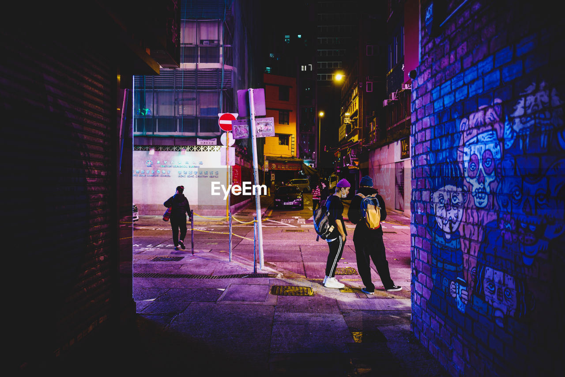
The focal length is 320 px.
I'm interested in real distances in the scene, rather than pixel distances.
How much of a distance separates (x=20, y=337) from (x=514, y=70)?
4448mm

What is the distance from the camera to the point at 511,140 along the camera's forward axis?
245 centimetres

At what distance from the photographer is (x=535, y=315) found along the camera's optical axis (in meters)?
2.17

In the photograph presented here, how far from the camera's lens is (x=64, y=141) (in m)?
3.32

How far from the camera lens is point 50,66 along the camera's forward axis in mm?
3096

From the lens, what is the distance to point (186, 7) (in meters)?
19.8

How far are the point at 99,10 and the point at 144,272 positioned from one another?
222 inches

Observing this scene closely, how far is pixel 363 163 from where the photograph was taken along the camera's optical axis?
3136cm

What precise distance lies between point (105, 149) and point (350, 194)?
33126 mm

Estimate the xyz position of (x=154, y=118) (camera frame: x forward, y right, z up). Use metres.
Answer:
(19.80, -7.90, 4.34)

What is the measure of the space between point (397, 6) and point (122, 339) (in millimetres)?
23942

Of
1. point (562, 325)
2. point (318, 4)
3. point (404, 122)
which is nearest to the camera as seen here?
point (562, 325)

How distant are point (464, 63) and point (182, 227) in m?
8.75

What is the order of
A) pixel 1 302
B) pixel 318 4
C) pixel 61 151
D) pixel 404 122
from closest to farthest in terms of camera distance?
pixel 1 302
pixel 61 151
pixel 404 122
pixel 318 4

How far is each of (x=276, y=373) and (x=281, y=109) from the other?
4512cm

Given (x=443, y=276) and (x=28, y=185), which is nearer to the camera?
(x=28, y=185)

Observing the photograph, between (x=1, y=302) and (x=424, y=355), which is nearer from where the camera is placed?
(x=1, y=302)

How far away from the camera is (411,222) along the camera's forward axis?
429cm

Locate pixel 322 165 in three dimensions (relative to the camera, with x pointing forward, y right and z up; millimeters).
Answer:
(62250, 7768, 4549)

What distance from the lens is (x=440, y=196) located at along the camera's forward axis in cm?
356

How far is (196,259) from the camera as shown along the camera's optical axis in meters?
8.64

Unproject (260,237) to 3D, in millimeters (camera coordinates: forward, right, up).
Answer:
(7527, -514, -1142)

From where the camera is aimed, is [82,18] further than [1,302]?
Yes
